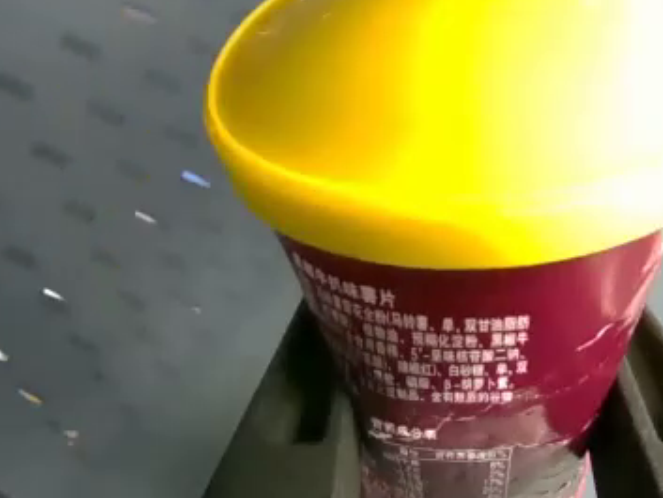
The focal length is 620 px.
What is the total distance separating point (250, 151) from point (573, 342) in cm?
4.0

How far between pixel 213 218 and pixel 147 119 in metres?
0.065

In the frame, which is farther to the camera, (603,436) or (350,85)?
(603,436)

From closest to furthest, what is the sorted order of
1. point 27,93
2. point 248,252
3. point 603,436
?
point 603,436
point 27,93
point 248,252

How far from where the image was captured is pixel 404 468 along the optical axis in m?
0.087

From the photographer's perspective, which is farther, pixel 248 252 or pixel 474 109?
pixel 248 252

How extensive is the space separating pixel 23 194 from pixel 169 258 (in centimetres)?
7.9

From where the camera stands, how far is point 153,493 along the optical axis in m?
0.275

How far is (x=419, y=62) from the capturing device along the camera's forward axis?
0.061 m

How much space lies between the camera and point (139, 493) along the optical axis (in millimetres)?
276

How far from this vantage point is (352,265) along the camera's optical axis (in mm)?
63

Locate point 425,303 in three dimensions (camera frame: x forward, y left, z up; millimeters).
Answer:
(62, -10, -6)

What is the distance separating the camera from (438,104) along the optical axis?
0.058m

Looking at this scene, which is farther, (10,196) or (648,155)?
(10,196)

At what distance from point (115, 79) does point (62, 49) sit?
0.024 meters

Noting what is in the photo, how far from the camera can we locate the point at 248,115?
0.066 m

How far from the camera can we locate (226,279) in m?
0.337

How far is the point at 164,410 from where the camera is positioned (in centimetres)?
30.2

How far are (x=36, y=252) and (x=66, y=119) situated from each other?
0.049 metres

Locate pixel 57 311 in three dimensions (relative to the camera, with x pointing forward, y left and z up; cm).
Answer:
(25.7, 10.5, -2.5)

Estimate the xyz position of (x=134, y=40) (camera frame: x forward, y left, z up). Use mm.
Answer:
(252, 73, 78)

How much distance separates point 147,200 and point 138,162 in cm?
1.7

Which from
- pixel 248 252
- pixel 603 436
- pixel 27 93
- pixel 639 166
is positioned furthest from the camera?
pixel 248 252
